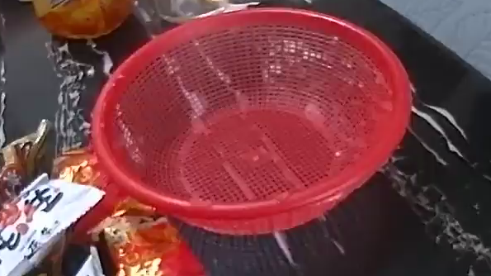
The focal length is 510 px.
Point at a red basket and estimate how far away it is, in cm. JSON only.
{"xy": [245, 120], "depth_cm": 34.4}
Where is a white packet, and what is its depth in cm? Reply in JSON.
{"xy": [30, 224], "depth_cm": 22.9}
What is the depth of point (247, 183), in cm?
30.8
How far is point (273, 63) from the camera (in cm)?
35.0
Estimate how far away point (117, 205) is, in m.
0.280
